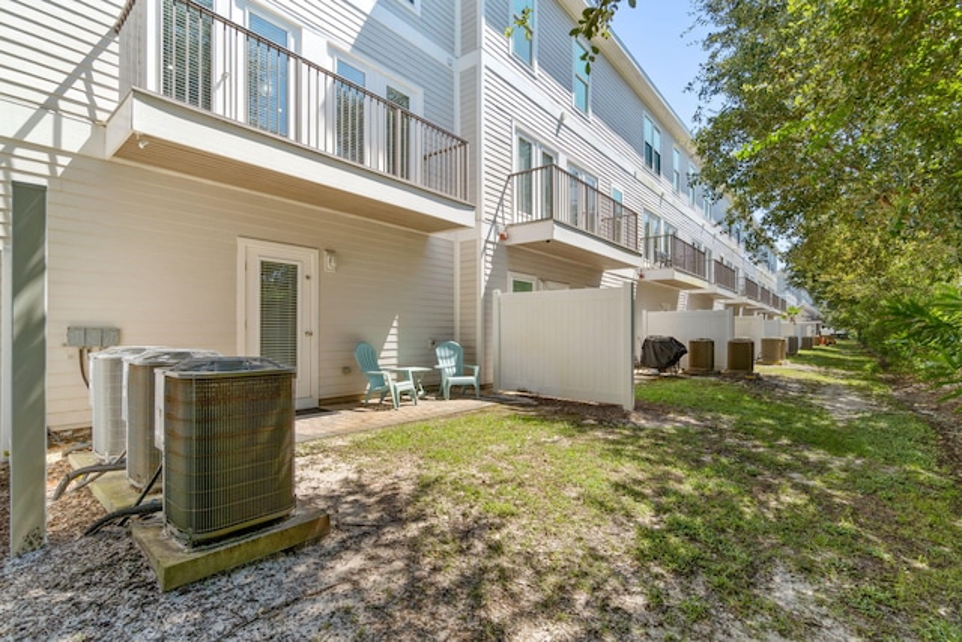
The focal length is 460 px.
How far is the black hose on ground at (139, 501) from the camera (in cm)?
280.9
